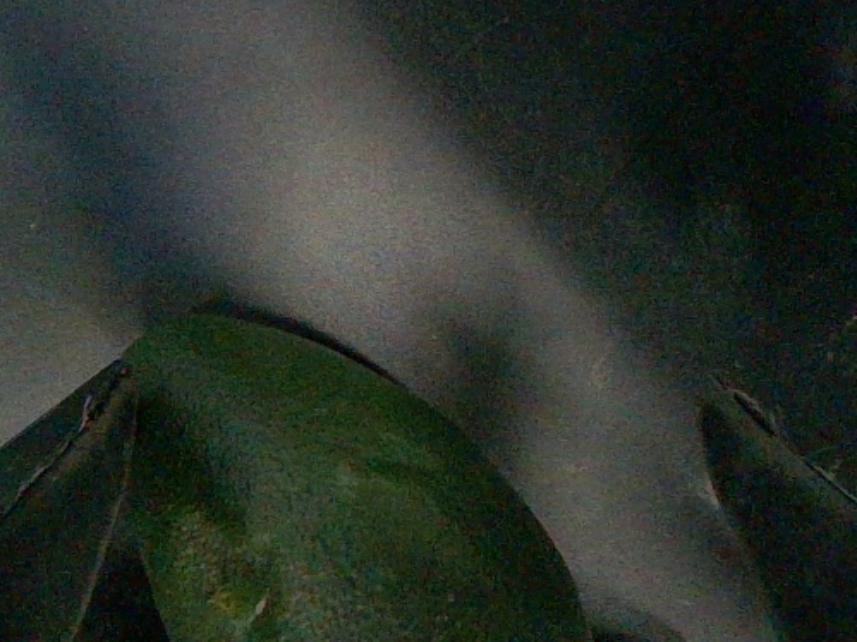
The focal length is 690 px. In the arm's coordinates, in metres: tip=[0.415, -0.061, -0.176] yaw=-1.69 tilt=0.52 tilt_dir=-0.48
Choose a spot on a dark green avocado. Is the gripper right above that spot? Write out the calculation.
Dark green avocado: at (325, 507)
Where the gripper would land: (375, 357)
Error right in the image ≈ -0.015 m
Error up in the image ≈ -0.011 m
Image right, in the arm's axes = (cos(yaw), sin(yaw)) = (cos(-1.69), sin(-1.69)) = (-0.119, -0.993)
Image up, in the arm's axes = (-sin(yaw), cos(yaw)) = (0.993, -0.119)
Move = error right × image right + error up × image up = -0.015 × (-0.119, -0.993) + (-0.011) × (0.993, -0.119) = (-0.009, 0.016) m
Goal = tip + move = (0.415, -0.061) + (-0.009, 0.016) = (0.406, -0.045) m
Length of the move = √((-0.009)² + 0.016²) = 0.018 m
Lined up (within 0.02 m)? 0.018 < 0.02, so yes
